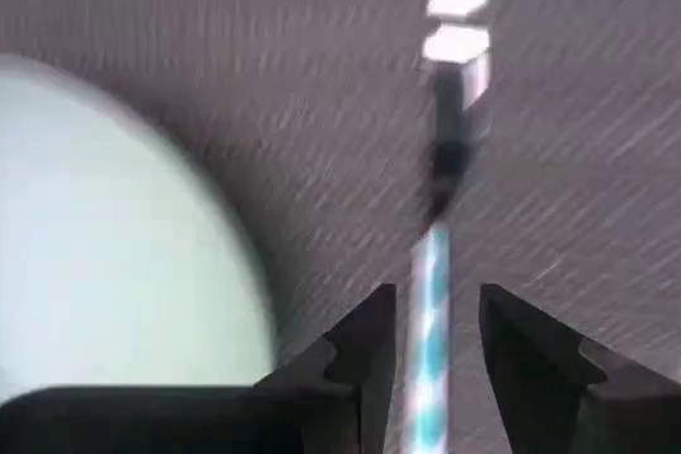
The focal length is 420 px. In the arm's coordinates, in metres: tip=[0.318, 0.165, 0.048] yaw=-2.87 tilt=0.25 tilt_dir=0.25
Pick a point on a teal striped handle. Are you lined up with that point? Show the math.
Teal striped handle: pixel (432, 346)
Where the gripper would land: (458, 228)
Error right in the picture ≈ -0.008 m
Error up in the picture ≈ -0.055 m
Picture right, in the arm's axes = (cos(yaw), sin(yaw)) = (cos(-2.87), sin(-2.87)) = (-0.963, -0.268)
Picture up, in the arm's axes = (-sin(yaw), cos(yaw)) = (0.268, -0.963)
Move = error right × picture right + error up × picture up = -0.008 × (-0.963, -0.268) + (-0.055) × (0.268, -0.963) = (-0.007, 0.055) m
Target = tip + move = (0.318, 0.165) + (-0.007, 0.055) = (0.311, 0.220) m
Distance to move = √((-0.007)² + 0.055²) = 0.055 m
Lined up (within 0.02 m)? 0.055 ≥ 0.02, so no
